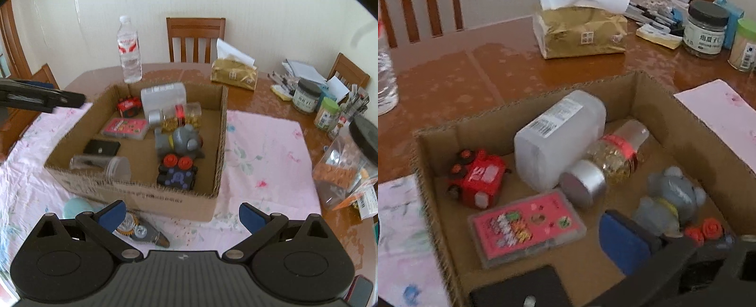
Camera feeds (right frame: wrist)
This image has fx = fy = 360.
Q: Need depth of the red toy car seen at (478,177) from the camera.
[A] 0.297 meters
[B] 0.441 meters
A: [A] 0.297 meters
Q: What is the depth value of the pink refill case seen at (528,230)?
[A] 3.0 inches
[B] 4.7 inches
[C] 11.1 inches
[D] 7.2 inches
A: [C] 11.1 inches
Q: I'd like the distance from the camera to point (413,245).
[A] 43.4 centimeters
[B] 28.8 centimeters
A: [B] 28.8 centimeters
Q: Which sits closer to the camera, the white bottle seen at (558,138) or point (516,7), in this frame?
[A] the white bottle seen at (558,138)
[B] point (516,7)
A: [A] the white bottle seen at (558,138)
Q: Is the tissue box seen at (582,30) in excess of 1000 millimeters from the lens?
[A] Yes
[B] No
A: [B] No
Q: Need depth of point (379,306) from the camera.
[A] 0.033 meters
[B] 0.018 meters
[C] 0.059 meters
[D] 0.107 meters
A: [C] 0.059 meters
